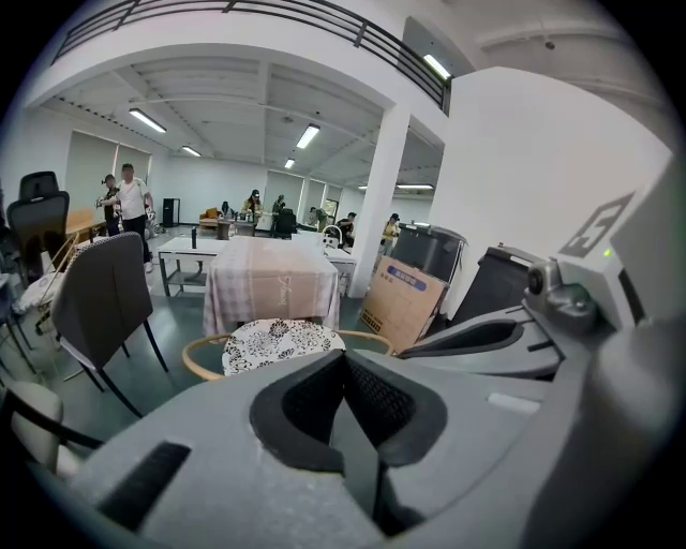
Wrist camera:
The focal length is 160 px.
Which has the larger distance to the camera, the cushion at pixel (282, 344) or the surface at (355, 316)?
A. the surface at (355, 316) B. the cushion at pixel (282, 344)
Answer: A
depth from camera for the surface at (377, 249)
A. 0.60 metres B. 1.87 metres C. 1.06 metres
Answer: B
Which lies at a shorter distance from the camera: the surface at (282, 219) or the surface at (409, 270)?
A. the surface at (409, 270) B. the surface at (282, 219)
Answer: A
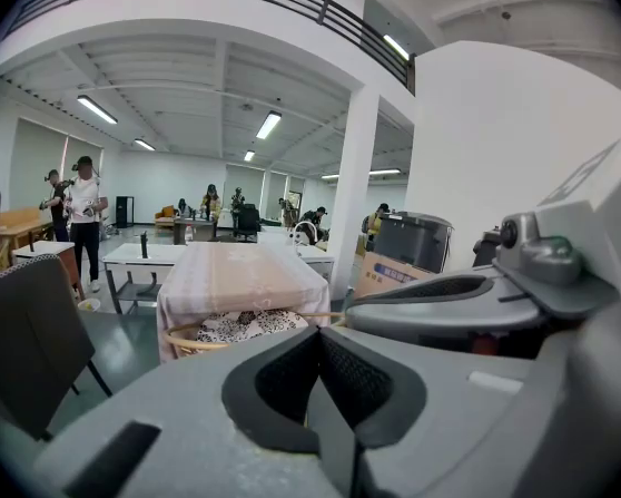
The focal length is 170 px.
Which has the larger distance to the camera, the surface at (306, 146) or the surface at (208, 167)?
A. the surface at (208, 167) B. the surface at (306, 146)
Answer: A
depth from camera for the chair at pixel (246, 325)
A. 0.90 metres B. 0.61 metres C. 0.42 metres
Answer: B
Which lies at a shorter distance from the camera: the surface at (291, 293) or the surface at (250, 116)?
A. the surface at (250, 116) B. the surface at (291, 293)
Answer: B
